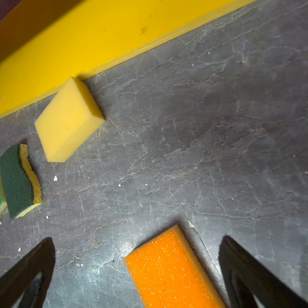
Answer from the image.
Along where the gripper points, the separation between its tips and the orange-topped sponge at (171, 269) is 0.040m.
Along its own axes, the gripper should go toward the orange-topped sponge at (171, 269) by 0.035m right and 0.083m down.
